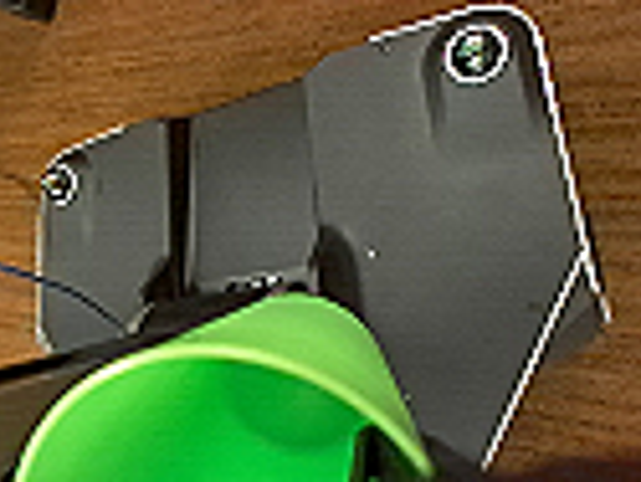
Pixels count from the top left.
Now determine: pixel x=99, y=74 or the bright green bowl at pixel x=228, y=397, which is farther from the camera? pixel x=99, y=74
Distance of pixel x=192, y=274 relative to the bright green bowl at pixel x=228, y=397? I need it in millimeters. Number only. 413
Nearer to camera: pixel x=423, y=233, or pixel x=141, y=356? pixel x=141, y=356
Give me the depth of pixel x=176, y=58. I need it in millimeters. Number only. 688
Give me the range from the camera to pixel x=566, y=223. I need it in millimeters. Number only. 377
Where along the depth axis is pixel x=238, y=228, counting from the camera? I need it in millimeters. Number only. 559
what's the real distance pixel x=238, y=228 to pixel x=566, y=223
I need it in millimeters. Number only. 350
